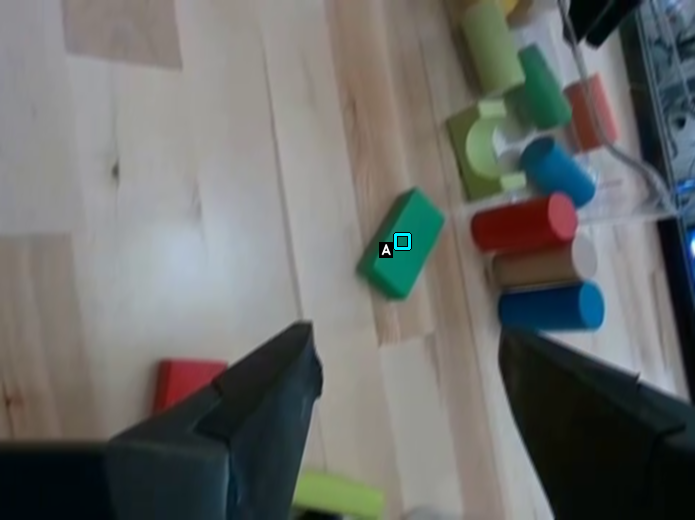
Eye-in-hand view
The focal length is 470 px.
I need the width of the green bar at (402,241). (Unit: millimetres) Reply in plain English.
Roughly 34 millimeters.
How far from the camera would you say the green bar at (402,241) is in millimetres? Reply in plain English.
263 millimeters, roughly.
